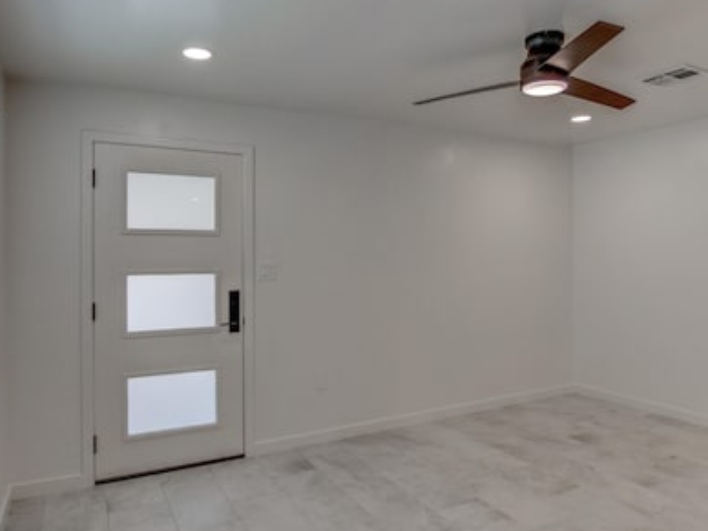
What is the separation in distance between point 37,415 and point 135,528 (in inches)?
39.5

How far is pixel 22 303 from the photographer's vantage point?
3.30 metres

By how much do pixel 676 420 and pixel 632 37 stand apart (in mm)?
3409

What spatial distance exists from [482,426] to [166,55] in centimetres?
362

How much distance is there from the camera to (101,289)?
11.5ft

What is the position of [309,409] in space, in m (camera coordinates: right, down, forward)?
(-0.34, 1.09, 4.17)

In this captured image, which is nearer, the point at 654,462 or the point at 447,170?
the point at 654,462

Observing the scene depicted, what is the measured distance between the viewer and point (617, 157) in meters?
5.07

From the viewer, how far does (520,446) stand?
4076 mm

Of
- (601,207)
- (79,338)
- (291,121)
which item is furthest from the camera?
(601,207)

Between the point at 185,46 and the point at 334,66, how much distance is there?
0.83 metres

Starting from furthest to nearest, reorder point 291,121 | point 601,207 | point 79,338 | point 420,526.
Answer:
point 601,207 > point 291,121 > point 79,338 > point 420,526

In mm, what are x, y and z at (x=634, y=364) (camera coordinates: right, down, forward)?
(2577, 900, 5013)

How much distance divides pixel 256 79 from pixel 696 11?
2346mm

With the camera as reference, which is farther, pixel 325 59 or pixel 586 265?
pixel 586 265

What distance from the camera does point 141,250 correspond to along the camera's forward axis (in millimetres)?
3620

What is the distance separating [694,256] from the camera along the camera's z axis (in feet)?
14.8

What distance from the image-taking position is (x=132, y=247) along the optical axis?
141 inches

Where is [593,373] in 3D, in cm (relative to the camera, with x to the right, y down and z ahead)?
(238, 106, 541)

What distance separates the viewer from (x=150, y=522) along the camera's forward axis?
2979 millimetres

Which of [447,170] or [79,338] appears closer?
[79,338]

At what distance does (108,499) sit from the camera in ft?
10.7

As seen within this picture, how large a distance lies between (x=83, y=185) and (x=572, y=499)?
11.5ft
